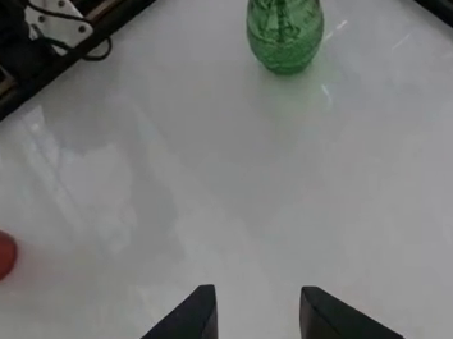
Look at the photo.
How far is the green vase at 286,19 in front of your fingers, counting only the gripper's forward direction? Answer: Around 12.5in
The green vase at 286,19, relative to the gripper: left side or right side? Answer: Right
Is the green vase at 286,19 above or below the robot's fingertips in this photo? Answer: Above
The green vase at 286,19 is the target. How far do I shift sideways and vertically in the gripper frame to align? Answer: 1.8in right / 4.0in up
